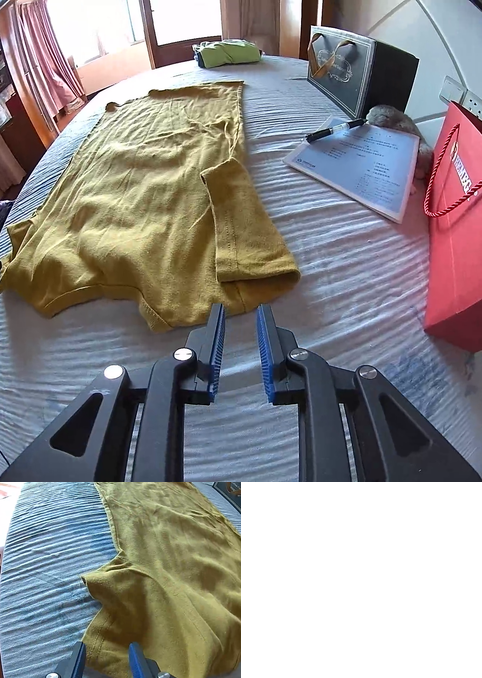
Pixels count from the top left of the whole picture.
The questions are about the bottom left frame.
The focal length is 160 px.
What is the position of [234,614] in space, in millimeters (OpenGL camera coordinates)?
(158, -39, -175)

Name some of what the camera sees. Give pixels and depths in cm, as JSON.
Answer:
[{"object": "mustard-yellow shirt", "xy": [172, 564], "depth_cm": 20.4}]

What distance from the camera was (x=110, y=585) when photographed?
0.143 m

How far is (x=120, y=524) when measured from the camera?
228 millimetres

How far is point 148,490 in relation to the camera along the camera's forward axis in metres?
0.327

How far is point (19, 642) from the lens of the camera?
12.3 centimetres

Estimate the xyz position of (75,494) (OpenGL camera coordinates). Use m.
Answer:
(-0.083, 0.173, -0.277)

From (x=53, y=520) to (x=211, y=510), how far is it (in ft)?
1.284

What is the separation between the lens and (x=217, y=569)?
0.218m

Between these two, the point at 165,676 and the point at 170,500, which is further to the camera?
the point at 170,500

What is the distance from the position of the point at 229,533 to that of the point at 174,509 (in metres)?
0.152

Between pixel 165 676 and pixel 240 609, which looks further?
pixel 240 609

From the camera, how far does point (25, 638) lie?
0.127 m

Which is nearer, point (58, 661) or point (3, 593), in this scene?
point (58, 661)

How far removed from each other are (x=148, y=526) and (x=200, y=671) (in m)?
0.210

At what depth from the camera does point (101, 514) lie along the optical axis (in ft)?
0.803

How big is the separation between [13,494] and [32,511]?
7.344ft

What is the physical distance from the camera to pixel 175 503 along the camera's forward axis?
316 mm
